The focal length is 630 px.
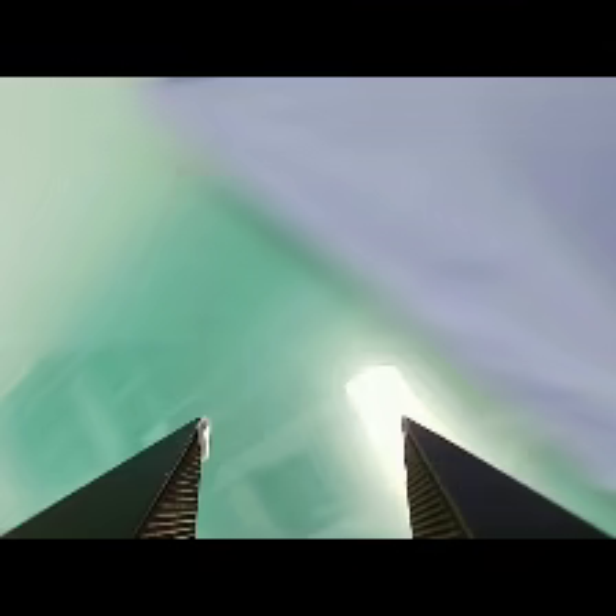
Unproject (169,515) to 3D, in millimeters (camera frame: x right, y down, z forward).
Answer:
(-21, 37, 134)

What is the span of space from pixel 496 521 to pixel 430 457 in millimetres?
32

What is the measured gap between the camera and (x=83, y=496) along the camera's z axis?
0.386ft

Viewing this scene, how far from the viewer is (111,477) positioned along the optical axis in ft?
0.415

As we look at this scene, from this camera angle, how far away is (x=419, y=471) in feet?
0.500

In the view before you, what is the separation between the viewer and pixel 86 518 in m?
0.108

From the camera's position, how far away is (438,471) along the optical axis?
5.47 inches

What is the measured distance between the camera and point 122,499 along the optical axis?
11.6 cm

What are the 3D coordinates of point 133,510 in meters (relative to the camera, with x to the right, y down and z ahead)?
(-0.024, 0.030, 0.114)

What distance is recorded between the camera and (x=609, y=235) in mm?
333

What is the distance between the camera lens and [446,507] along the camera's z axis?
0.444 ft

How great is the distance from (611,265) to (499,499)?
264 millimetres

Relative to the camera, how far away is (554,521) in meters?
0.110

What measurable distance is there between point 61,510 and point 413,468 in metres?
0.088

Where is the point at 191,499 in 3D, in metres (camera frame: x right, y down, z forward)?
(-0.018, 0.038, 0.151)
